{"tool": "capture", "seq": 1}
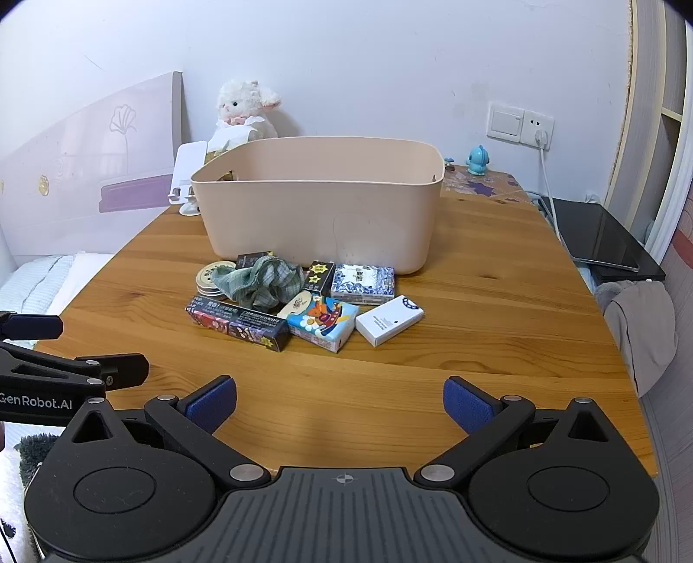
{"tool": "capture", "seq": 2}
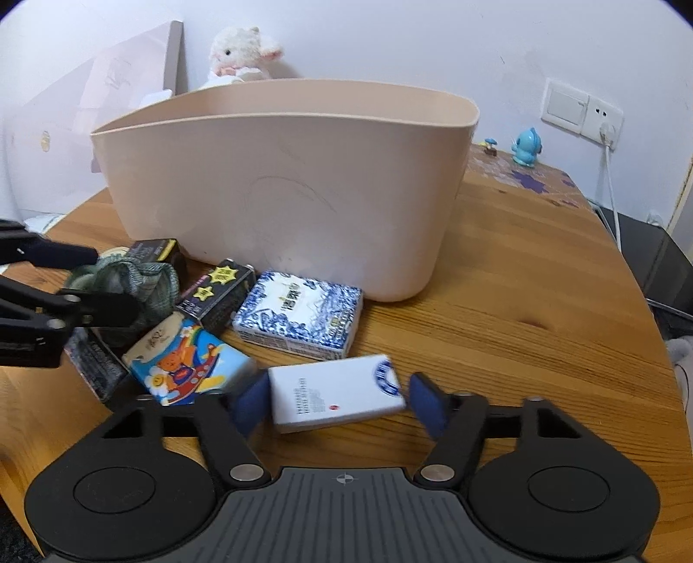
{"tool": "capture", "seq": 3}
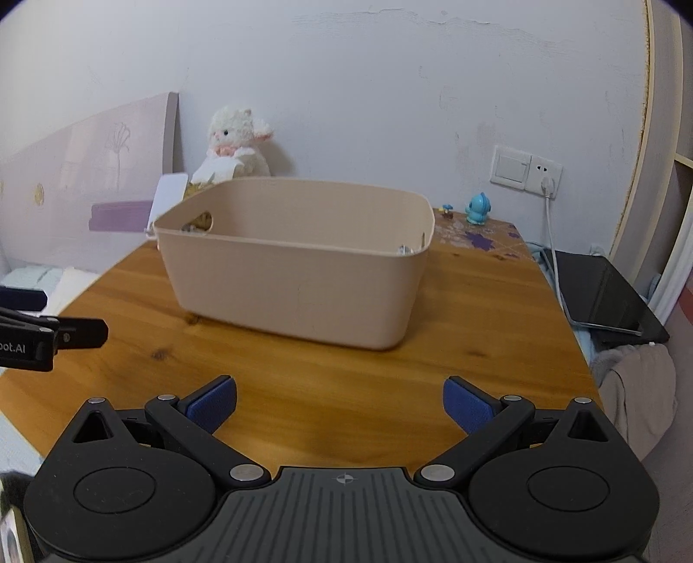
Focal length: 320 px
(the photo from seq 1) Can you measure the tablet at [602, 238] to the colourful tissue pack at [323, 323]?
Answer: Approximately 653 millimeters.
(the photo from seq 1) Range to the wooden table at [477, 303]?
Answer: Approximately 336 millimeters.
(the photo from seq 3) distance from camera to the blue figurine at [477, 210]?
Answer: I'd estimate 624 millimeters.
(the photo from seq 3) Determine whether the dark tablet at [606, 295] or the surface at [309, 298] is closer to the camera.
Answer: The surface at [309, 298] is the nearer one.
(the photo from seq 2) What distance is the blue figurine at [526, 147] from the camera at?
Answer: 443 millimeters from the camera.
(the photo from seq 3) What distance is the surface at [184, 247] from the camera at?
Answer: Approximately 281 millimeters.
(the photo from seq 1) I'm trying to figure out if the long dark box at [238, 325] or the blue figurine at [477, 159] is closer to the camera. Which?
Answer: The long dark box is nearer the lens.
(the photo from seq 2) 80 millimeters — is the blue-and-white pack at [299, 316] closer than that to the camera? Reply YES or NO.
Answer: NO
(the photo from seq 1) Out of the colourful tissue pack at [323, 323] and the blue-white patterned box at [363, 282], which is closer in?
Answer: The closer one is the colourful tissue pack.
